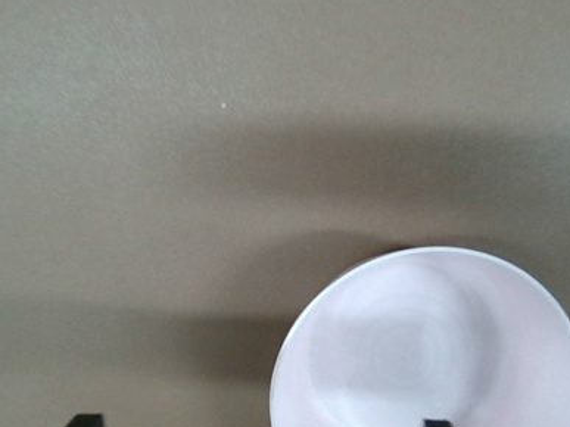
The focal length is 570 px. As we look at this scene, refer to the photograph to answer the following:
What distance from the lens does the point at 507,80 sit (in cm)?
23.6

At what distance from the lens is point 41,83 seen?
0.767 ft

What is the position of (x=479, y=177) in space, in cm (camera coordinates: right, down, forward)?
(8.3, -1.5, 24.1)

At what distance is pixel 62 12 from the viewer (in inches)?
9.05

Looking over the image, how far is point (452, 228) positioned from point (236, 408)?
125 millimetres

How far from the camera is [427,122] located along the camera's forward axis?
0.238 meters

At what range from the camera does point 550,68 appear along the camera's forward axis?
0.772ft

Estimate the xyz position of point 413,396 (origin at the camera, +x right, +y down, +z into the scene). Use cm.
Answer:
(5.9, 8.4, 25.5)

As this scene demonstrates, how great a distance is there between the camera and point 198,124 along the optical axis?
237 millimetres

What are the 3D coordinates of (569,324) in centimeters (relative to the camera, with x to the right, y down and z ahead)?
(10.4, 4.1, 20.4)

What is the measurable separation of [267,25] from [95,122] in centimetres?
8.0

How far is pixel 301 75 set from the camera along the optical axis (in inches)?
9.24

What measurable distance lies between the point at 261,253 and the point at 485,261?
0.091 m

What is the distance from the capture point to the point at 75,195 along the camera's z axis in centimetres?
24.0

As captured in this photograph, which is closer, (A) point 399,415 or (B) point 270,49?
(B) point 270,49

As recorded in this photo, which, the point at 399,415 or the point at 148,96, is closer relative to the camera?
the point at 148,96

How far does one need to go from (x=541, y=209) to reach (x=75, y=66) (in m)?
0.203

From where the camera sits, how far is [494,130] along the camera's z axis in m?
0.239

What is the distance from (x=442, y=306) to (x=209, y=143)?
0.402ft

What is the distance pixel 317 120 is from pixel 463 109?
0.061m
